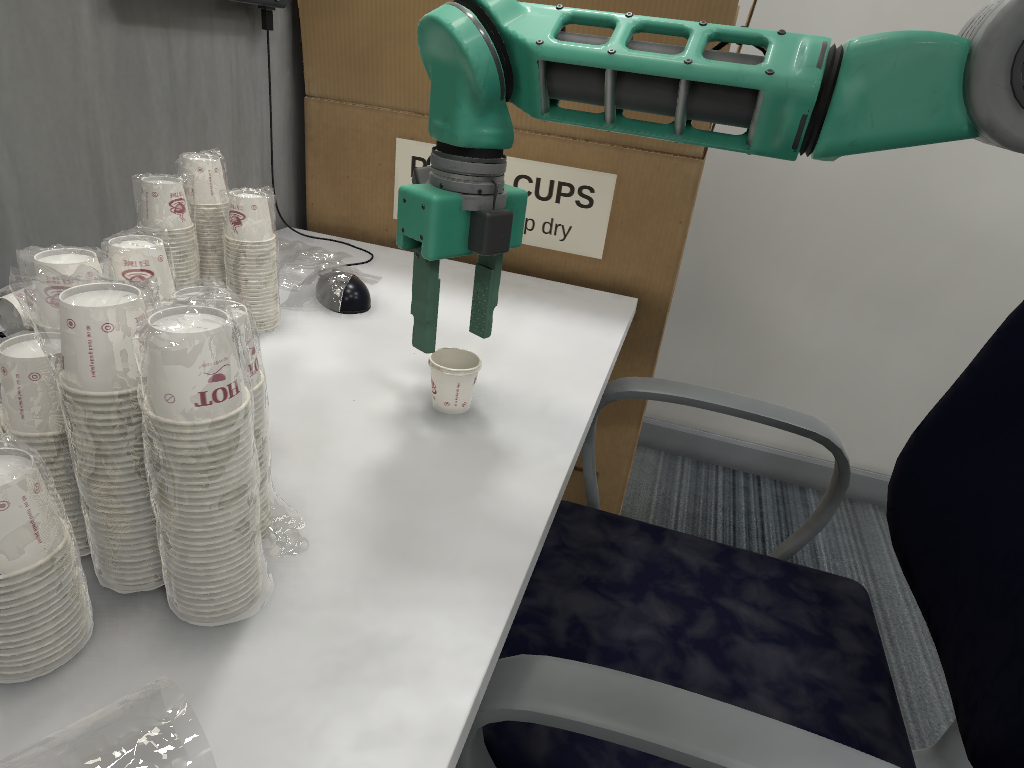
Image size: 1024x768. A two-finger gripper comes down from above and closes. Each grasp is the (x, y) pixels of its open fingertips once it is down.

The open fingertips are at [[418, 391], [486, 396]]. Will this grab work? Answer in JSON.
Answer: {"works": true}

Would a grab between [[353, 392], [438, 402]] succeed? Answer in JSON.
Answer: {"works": false, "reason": "finger_hits_object"}

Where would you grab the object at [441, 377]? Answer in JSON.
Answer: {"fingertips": [[410, 391], [493, 399]]}

